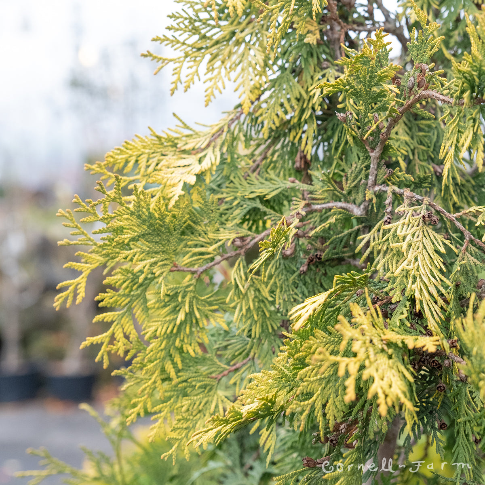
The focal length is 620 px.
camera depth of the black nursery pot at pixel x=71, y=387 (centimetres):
453
